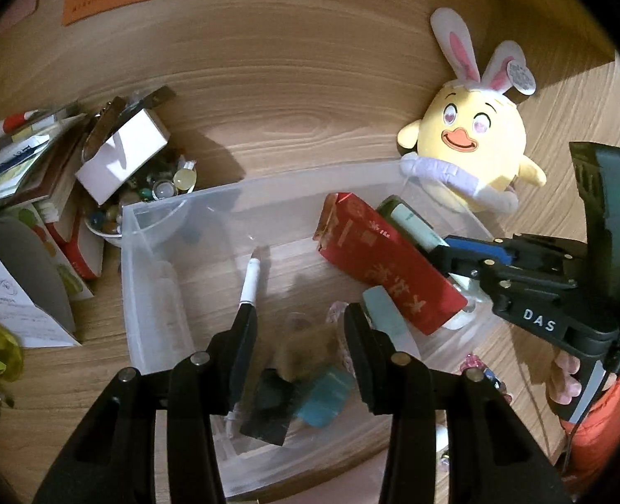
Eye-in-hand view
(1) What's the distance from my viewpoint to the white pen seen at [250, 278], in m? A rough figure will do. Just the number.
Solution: 0.19
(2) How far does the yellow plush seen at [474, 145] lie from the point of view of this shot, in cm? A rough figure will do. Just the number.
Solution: 23
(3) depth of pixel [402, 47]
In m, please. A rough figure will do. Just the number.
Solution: 0.22
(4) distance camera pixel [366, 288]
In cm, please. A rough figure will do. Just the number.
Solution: 22
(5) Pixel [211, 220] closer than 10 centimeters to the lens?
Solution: no
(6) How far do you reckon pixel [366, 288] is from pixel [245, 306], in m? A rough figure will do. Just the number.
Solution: 0.13
